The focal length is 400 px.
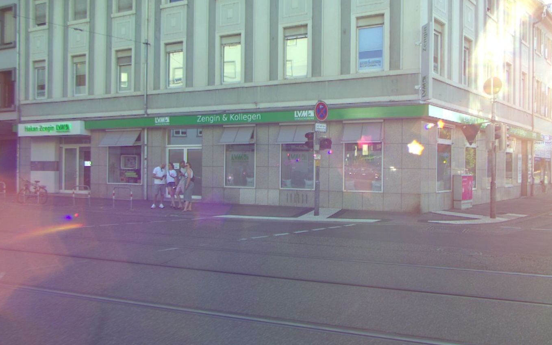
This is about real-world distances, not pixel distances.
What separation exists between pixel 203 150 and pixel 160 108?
303 cm

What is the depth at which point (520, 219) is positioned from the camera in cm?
1384

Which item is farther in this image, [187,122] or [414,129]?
[187,122]

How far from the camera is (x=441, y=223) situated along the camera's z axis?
12.0 metres

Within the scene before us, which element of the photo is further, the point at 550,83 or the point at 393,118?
the point at 550,83

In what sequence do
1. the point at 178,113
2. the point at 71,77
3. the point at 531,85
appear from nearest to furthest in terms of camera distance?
1. the point at 178,113
2. the point at 71,77
3. the point at 531,85

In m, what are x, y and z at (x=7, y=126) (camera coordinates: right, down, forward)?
(-14.46, -2.38, 21.05)

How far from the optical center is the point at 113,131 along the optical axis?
62.5 feet

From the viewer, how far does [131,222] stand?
11.0m

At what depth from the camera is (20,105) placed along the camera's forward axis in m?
21.6

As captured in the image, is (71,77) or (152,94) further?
(71,77)

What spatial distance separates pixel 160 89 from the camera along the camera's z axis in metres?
18.3

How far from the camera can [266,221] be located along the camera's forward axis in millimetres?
11987

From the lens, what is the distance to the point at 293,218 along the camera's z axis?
497 inches

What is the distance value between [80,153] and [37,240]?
52.4 ft

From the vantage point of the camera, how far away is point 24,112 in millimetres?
21447

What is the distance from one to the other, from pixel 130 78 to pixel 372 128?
11.7 m

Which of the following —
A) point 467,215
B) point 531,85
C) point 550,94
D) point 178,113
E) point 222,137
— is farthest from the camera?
point 550,94

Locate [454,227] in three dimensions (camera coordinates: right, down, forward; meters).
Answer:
(4.83, 1.45, 11.23)

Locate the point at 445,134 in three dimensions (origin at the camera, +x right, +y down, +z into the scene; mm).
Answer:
(6819, -1474, 16622)

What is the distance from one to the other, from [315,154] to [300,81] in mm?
3731

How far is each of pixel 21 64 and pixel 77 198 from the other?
8.70 metres

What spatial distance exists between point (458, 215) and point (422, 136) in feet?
9.40
